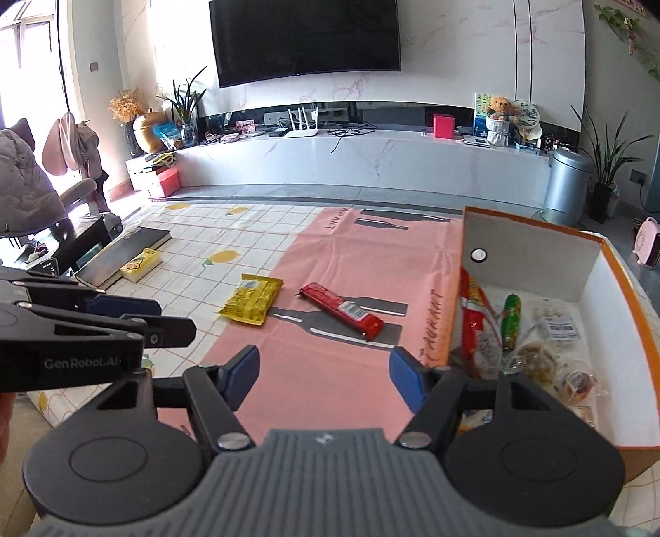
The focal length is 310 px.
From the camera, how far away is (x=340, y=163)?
1.726 m

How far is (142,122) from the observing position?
6.163 feet

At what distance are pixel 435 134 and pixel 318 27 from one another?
94.1 cm

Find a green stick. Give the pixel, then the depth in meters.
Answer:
(510, 320), 0.307 meters

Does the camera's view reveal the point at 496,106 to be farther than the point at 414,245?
Yes

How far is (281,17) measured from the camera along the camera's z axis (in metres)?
1.352

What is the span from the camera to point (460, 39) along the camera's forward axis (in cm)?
124.2

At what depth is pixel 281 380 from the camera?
314mm

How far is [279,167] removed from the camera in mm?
1851

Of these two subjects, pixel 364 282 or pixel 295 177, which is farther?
pixel 295 177

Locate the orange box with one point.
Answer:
(624,334)

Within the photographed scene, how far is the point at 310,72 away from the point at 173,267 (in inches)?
63.69

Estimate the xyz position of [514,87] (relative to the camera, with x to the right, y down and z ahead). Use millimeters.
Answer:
(1101, -1117, 1305)

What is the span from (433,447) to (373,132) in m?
1.889

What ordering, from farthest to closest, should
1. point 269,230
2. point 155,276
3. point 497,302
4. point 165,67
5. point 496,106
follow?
point 165,67, point 496,106, point 269,230, point 155,276, point 497,302

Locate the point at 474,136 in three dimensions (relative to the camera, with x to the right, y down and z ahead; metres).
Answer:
(0.892, -0.854, 1.568)

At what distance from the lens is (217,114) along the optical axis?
201.5cm

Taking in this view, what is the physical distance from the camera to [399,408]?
275mm

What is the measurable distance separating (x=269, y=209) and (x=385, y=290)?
35.9 centimetres

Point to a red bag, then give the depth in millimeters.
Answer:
[472,314], 227 millimeters
